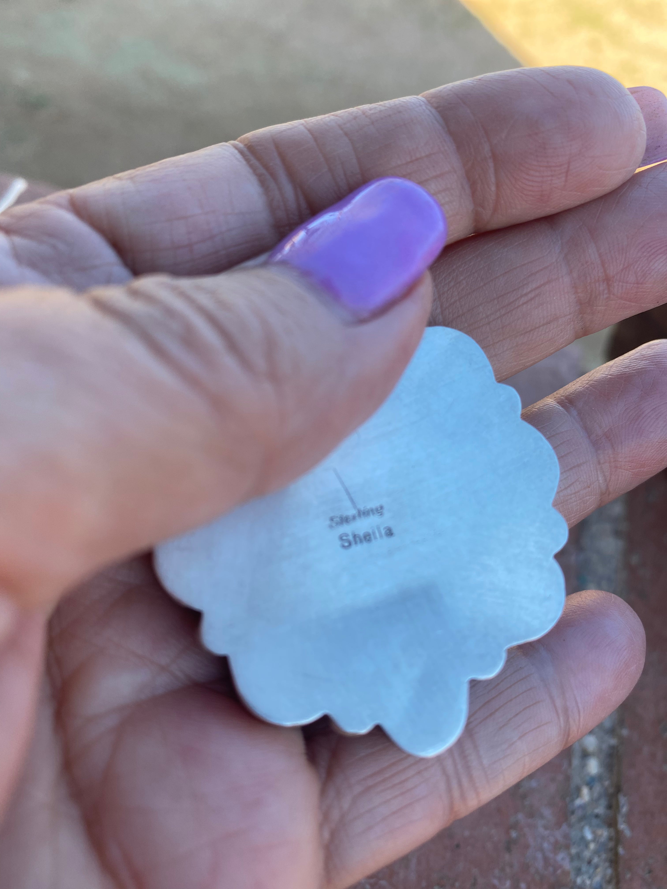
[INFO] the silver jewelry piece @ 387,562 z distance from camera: 11.4 centimetres.
